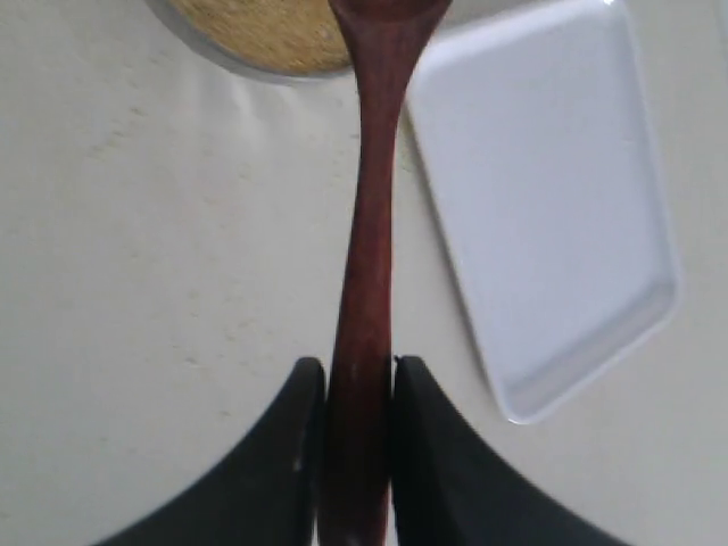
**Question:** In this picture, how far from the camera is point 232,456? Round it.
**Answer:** 8 cm

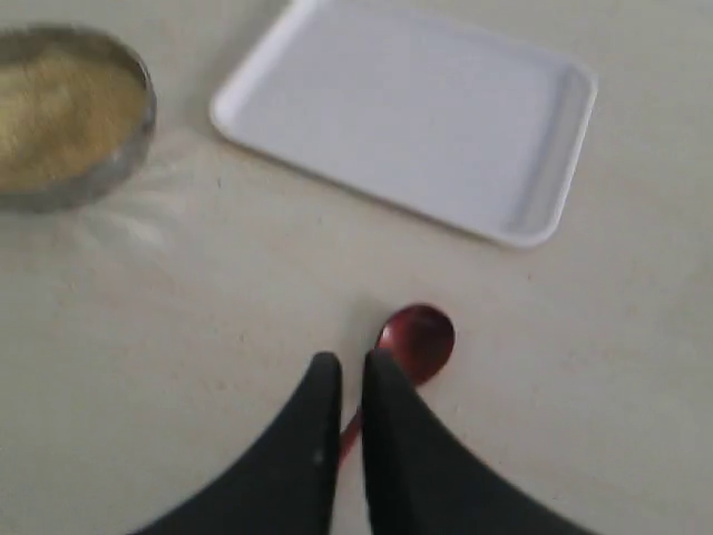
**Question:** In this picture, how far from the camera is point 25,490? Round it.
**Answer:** 28 cm

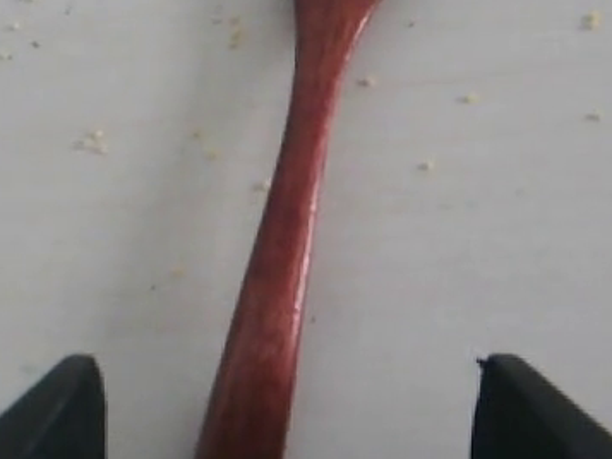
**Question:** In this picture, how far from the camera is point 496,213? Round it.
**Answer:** 17 cm

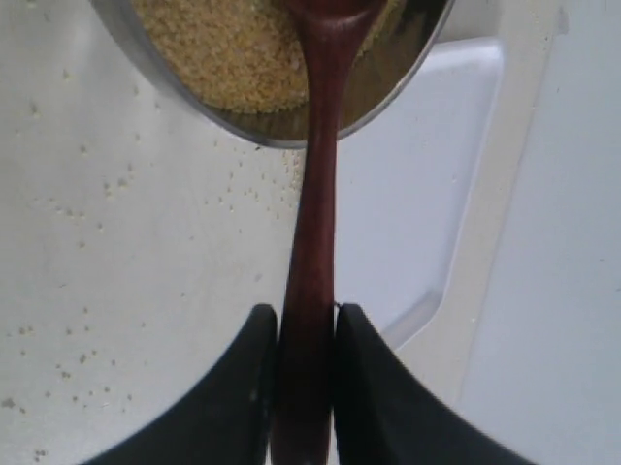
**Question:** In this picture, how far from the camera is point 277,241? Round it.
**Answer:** 27 cm

